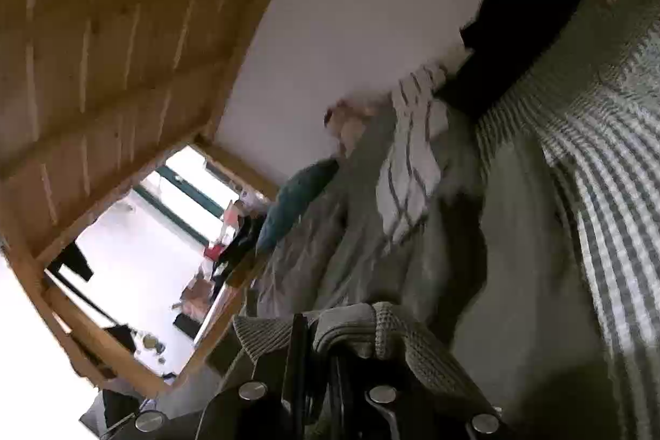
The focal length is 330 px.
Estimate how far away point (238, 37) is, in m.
1.205
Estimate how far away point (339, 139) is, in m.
1.337
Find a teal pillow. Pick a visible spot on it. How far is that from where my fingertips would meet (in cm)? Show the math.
Where the fingertips would meet: pixel (325, 338), depth ≈ 12.9 cm
Teal pillow: pixel (305, 185), depth ≈ 130.5 cm
Ahead = object depth − fingertip depth = 130.5 − 12.9 = 117.6 cm
Right of the fingertips ≈ -7.0 cm
Down from the fingertips ≈ -28.3 cm
Total distance = √(ahead² + right² + down²) = √(117.6² + (-7.0)² + (-28.3)²) = 121.2 cm
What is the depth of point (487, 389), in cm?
20.0
